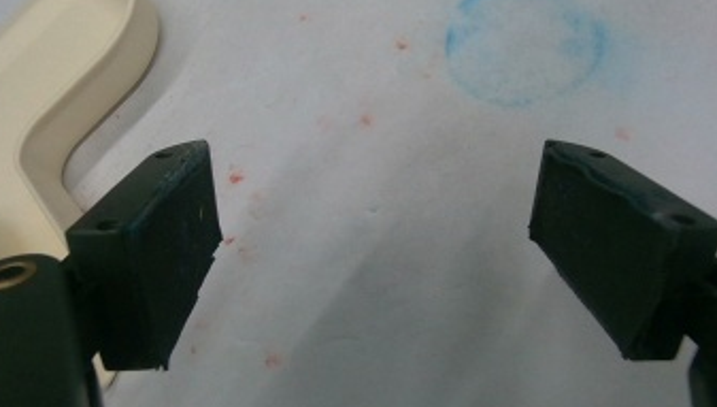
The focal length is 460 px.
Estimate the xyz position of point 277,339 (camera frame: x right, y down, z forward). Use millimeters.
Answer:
(-22, 37, 125)

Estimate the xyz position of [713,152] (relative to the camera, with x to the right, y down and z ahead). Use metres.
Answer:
(0.088, -0.013, 0.115)

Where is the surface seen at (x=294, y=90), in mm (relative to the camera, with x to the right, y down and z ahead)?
(-22, -38, 156)

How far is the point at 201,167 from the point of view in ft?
0.331

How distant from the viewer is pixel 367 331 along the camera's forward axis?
0.120 m

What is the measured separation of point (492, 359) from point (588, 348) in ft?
0.070

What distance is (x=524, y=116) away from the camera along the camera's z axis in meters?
0.131

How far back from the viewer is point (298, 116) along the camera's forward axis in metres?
0.152

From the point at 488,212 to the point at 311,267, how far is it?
0.167 feet

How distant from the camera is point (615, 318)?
0.262ft

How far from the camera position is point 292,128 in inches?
5.92

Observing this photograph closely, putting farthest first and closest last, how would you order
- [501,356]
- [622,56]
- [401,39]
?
[401,39] > [622,56] > [501,356]

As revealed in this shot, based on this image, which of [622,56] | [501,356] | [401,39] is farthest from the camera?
[401,39]

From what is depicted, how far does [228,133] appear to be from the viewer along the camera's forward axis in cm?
15.7

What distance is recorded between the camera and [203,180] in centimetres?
10.1

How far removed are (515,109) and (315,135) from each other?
0.199ft

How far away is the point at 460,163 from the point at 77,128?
137 mm

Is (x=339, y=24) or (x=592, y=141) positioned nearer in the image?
(x=592, y=141)

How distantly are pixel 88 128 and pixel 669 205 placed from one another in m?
0.181

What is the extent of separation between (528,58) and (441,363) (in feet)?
0.299

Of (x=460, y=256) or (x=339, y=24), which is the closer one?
(x=460, y=256)

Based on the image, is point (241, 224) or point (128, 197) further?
point (241, 224)

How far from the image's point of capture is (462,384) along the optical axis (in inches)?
4.31
